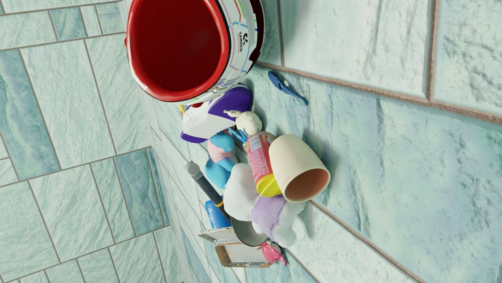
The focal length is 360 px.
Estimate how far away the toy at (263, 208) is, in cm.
77.6
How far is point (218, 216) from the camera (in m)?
1.18
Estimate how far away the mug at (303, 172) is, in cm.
64.0
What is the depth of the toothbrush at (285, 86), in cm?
65.7
